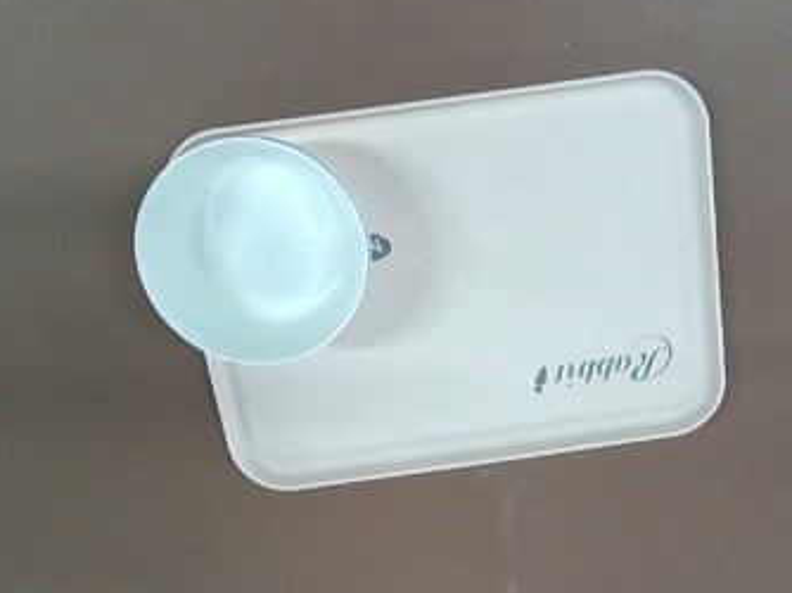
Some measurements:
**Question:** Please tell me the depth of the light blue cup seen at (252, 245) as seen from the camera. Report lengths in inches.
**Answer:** 20.2 inches from the camera.

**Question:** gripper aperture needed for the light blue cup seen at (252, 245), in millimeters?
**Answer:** About 119 millimeters, judging by the image.

